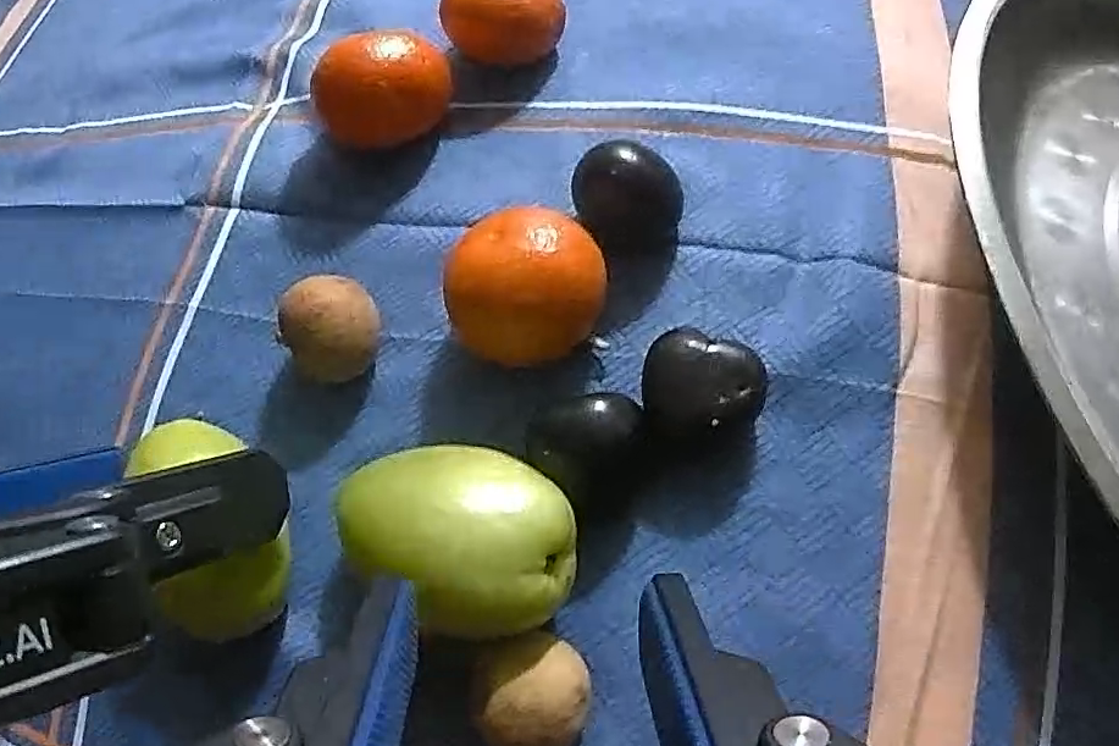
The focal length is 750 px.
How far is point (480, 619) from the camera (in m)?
0.134
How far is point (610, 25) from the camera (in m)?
0.215
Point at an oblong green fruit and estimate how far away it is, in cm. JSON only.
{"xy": [458, 536], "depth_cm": 13.4}
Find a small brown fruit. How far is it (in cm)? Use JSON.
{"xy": [531, 695], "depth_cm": 13.6}
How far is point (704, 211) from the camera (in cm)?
18.6
